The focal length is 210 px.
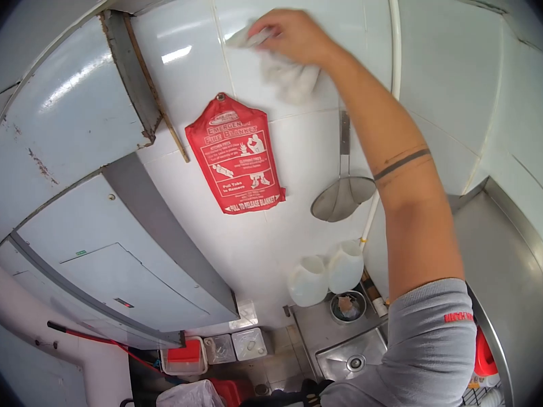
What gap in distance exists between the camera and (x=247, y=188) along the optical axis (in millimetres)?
461

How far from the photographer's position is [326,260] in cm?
91.9

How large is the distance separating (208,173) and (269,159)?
0.424ft

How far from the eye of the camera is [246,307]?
152.2 centimetres

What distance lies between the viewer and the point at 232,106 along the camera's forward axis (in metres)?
0.347

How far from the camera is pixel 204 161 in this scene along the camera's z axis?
399mm

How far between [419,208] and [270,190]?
0.333 meters

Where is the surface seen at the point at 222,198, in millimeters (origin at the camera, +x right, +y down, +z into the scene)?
(-112, -12, 470)

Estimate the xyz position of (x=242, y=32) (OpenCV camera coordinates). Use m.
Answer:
(-0.049, -0.284, 0.258)

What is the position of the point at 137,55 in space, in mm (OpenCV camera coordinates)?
(-207, -226, 209)

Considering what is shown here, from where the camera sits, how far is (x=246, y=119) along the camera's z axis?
0.353 metres

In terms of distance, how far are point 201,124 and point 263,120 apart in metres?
0.117

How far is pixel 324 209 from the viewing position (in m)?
0.583

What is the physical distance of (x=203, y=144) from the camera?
0.371 meters

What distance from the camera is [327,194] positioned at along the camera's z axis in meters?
0.542
